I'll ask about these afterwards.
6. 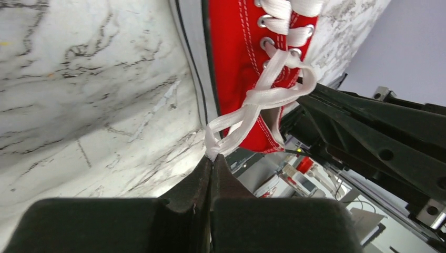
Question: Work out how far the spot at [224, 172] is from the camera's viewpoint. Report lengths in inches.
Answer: 4.2 in

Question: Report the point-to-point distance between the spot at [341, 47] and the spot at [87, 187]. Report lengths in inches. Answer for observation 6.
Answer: 19.8 in

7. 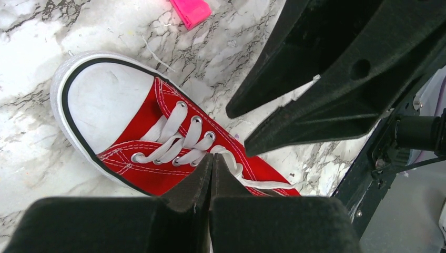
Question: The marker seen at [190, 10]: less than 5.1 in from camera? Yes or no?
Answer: no

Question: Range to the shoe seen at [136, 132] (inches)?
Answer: 6.3 in

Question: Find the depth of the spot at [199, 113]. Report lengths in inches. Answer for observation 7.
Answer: 7.0 in

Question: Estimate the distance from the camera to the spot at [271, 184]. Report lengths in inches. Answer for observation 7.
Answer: 8.2 in

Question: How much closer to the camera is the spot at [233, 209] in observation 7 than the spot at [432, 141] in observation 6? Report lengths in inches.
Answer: 4.4 in

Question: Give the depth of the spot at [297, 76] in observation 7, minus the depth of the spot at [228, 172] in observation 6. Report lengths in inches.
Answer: 2.1 in

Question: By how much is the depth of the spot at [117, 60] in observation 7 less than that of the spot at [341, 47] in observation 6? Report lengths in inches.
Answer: 12.5 in

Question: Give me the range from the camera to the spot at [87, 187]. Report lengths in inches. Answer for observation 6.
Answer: 6.2 in

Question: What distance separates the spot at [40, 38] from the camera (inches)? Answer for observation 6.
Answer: 3.4 in

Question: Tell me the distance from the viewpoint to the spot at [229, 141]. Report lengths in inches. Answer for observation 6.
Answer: 5.8 in

